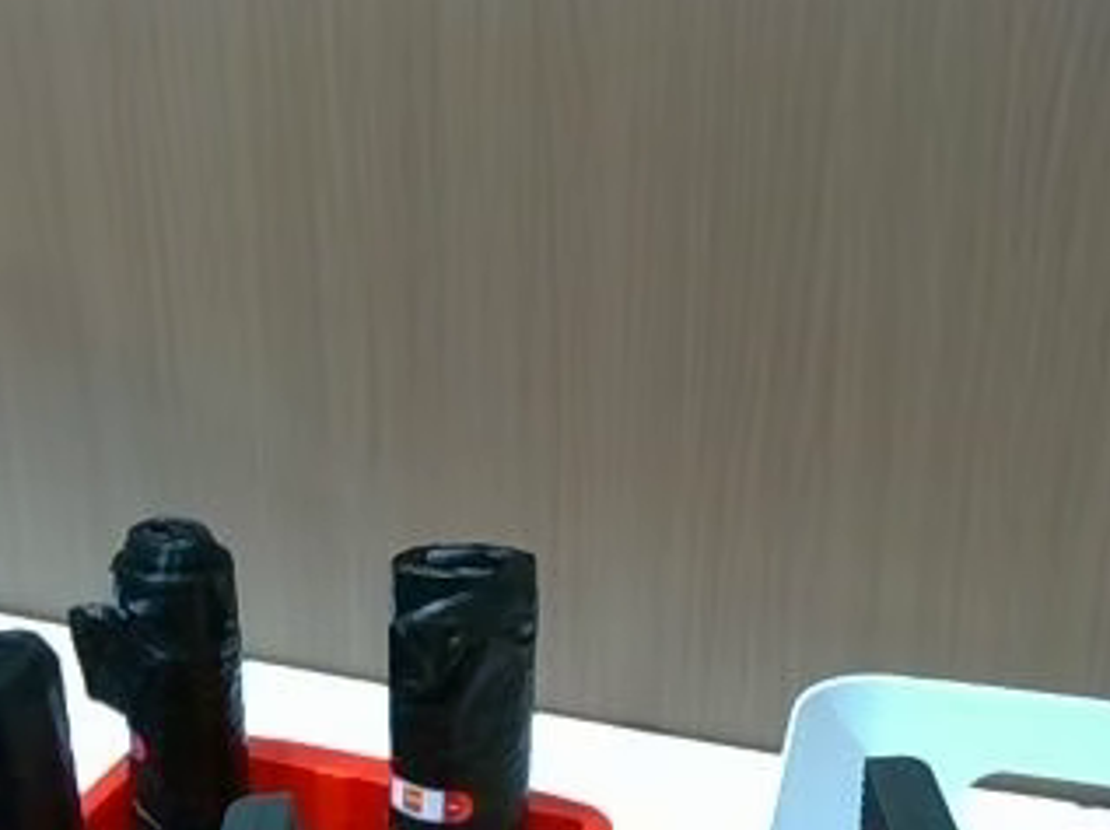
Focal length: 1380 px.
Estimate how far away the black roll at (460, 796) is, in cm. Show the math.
Real span ≈ 4.1 cm
Opposite edges: (393, 796), (523, 796)
Apparent span = 523 − 393 = 130 px
Distance = focal length × real span / apparent span = 1380 × 4.1 / 130 = 43.5 cm
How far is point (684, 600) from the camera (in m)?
0.621
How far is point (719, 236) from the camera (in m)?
0.566
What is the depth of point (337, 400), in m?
0.645
